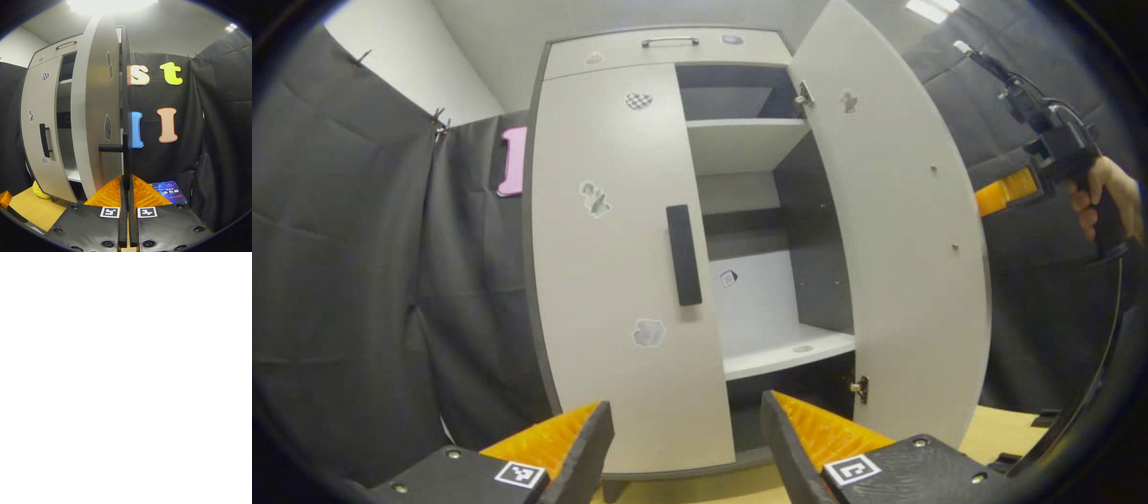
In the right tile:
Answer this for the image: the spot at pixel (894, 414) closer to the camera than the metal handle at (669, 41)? Yes.
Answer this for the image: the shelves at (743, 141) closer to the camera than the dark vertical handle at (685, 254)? No.
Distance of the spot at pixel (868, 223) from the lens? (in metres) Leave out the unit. 0.417
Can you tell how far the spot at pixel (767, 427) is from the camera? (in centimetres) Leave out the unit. 13.0
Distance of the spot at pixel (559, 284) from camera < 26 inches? Yes.
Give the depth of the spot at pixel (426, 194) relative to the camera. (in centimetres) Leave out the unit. 83.6
